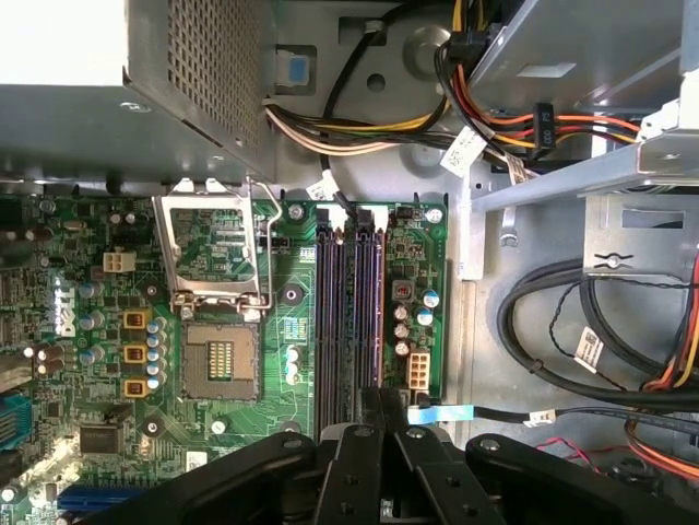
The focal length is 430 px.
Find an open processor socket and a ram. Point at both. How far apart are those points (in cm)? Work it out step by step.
Open processor socket: at (220, 362), depth ≈ 23.0 cm
Ram: at (378, 306), depth ≈ 20.1 cm
Gap across the image ≈ 8.9 cm
Depth gap = 23.0 − 20.1 = 2.9 cm
Straight-line distance = √(gap across the image² + depth gap²) = √(8.9² + 2.9²) = 9.4 cm
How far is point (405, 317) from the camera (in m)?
0.218
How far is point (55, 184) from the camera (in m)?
0.233
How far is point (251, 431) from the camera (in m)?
0.233
